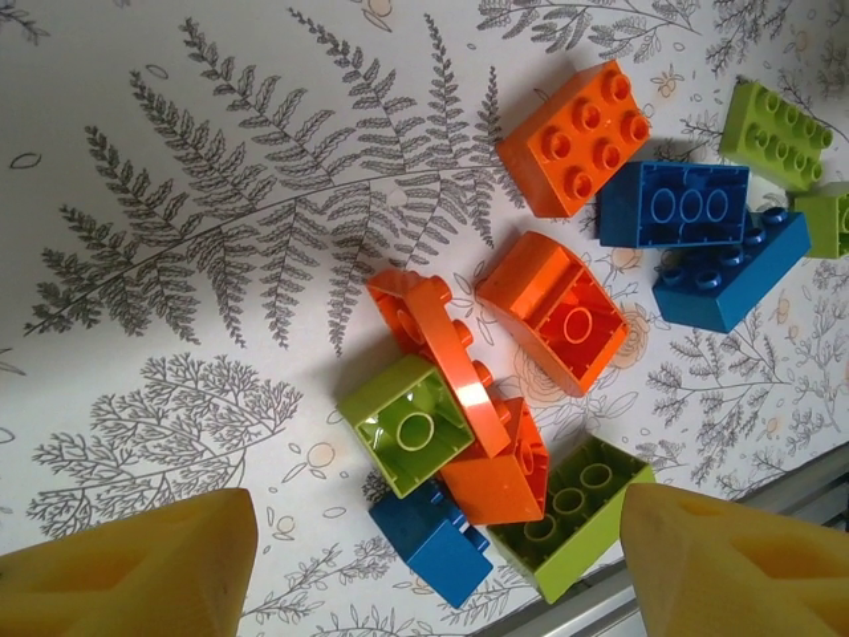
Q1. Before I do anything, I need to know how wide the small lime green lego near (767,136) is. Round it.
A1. Close to 3 cm.

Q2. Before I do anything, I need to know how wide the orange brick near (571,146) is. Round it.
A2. Close to 3 cm.

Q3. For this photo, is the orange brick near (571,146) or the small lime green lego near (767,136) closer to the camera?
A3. The orange brick.

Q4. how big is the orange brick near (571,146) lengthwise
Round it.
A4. About 5 cm, I think.

